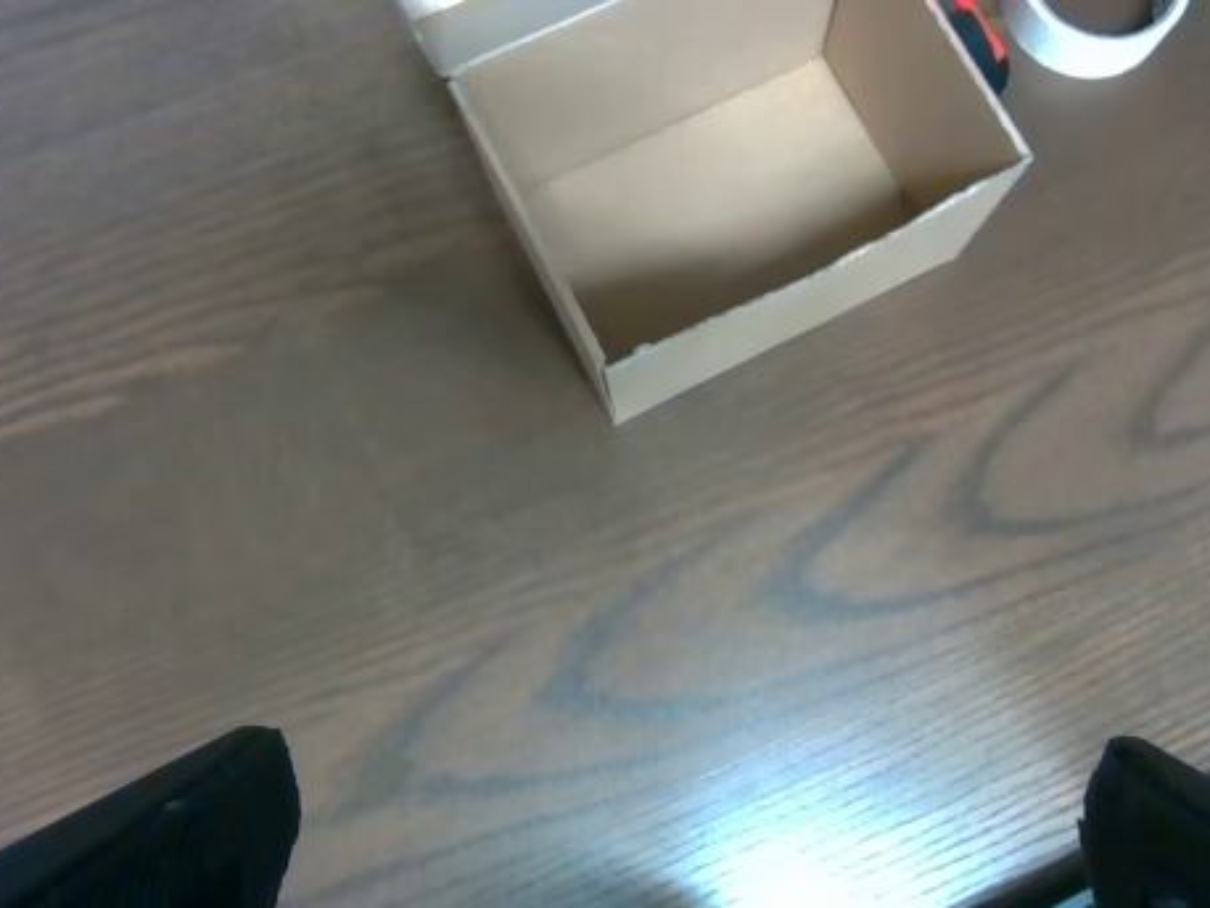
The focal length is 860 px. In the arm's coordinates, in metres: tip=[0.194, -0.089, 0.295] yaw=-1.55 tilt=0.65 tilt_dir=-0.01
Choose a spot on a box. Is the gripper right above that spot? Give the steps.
Box: pixel (751, 154)
Spot straight below the gripper: (662, 674)
Gap right in the picture ≈ 0.041 m
Gap up in the picture ≈ 0.261 m
Picture right, in the arm's axes = (cos(yaw), sin(yaw)) = (cos(-1.55), sin(-1.55)) = (0.021, -1.000)
Picture up, in the arm's axes = (-sin(yaw), cos(yaw)) = (1.000, 0.021)
Move = gap right × picture right + gap up × picture up = 0.041 × (0.021, -1.000) + 0.261 × (1.000, 0.021) = (0.262, -0.036) m
New position = tip + move = (0.194, -0.089) + (0.262, -0.036) = (0.456, -0.125) m
Length of the move = √(0.262² + (-0.036)²) = 0.264 m
Lined up (within 0.02 m)? 0.264 ≥ 0.02, so no
